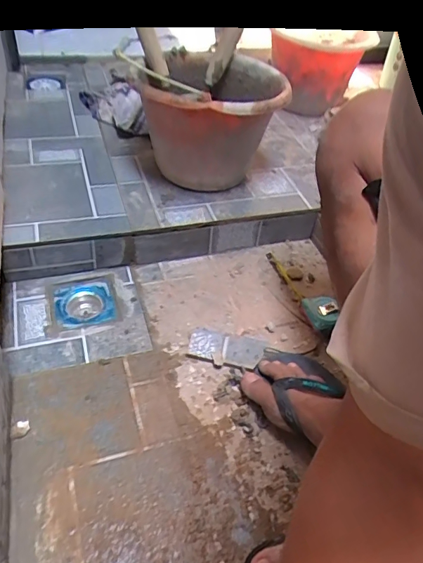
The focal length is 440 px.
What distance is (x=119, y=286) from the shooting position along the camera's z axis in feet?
2.655

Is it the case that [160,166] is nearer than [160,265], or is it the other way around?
[160,265]

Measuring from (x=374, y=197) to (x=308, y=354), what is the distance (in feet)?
0.965

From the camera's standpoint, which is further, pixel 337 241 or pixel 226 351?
pixel 226 351

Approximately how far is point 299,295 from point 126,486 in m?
0.445

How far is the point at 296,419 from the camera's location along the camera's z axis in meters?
0.575

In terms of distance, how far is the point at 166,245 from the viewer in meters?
0.848

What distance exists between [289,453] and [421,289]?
444 millimetres

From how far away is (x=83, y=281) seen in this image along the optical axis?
2.672 ft

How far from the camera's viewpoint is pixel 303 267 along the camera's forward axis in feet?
2.937

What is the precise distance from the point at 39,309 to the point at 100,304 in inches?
4.19

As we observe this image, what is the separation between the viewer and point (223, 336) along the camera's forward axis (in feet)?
2.415

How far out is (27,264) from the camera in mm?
765

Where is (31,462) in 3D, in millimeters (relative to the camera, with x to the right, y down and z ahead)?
(-230, 231, 566)

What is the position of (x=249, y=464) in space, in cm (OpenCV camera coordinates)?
(5.1, 24.5, 59.5)

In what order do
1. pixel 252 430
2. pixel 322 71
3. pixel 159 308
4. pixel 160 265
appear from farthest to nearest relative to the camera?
pixel 322 71 > pixel 160 265 > pixel 159 308 > pixel 252 430

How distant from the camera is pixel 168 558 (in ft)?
1.650

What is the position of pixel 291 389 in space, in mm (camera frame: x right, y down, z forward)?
(111, 150, 616)

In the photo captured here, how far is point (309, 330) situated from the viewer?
770 mm

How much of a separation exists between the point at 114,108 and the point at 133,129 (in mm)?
93

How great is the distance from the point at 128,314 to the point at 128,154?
431 mm

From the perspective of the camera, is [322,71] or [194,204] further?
[322,71]

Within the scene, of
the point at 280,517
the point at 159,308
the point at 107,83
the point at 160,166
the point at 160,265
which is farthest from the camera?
the point at 107,83
